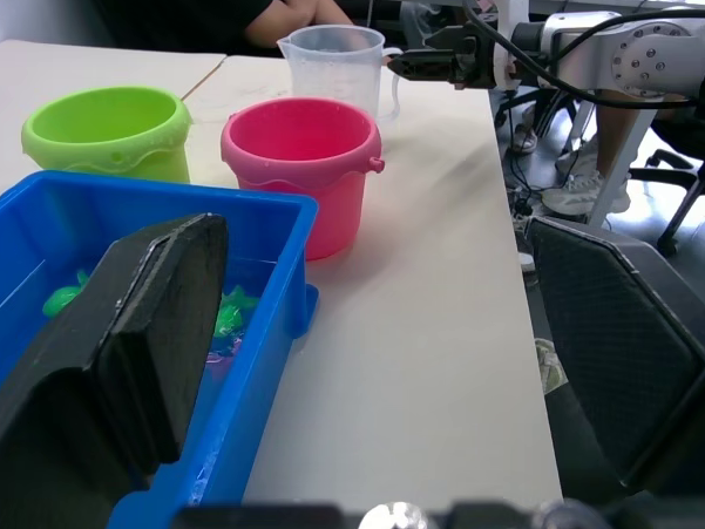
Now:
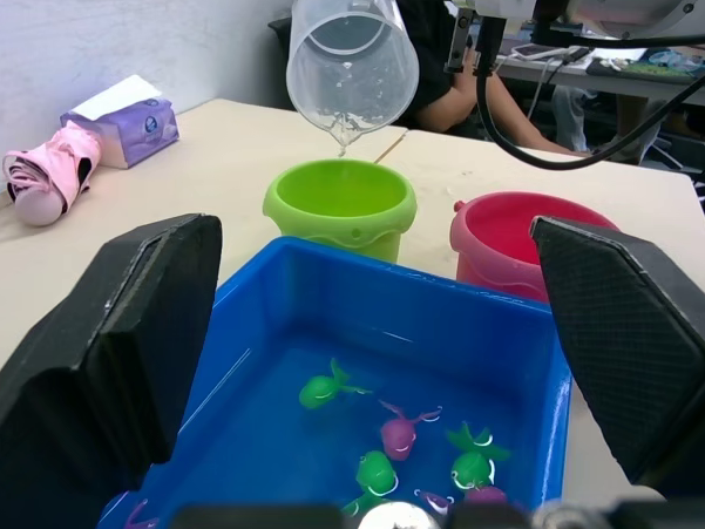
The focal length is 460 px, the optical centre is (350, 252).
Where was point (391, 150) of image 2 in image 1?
[206, 79]
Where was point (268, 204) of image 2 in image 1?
[23, 141]
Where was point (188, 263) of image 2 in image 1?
on the gripper
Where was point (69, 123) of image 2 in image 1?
out of view
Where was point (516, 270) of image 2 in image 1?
[268, 168]
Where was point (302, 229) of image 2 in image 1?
[59, 160]
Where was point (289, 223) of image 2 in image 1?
[45, 156]
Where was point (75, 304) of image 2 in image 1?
on the gripper
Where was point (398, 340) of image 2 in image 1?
hidden
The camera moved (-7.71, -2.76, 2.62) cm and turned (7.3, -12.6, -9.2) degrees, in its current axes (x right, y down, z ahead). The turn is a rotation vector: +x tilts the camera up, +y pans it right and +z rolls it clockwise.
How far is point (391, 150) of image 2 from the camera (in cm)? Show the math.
Same point in image 1: (206, 79)
Lens distortion: small
Corrected for the turn = (206, 79) rotated by (-7.3, 12.6, 9.2) degrees = (337, 137)
Parallax in x = 337 − 391 = -54 px
Pixels from centre = 337 − 350 = -13 px
Depth = (focal length × move right − pixels from centre × move ahead) / parallax = (460 × (-7.71) − (-13) × 2.62) / (-54) = (-3546.6 − (-34.06)) / (-54) = -3512.54 / (-54) = 65.0 cm
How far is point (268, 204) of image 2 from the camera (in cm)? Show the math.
Same point in image 1: (23, 141)
Lens distortion: small
Corrected for the turn = (23, 141) rotated by (-7.3, 12.6, 9.2) degrees = (176, 174)
Parallax in x = 176 − 268 = -92 px
Pixels from centre = 176 − 350 = -174 px
Depth = (focal length × move right − pixels from centre × move ahead) / parallax = (460 × (-7.71) − (-174) × 2.62) / (-92) = (-3546.6 − (-455.88)) / (-92) = -3090.72 / (-92) = 33.6 cm
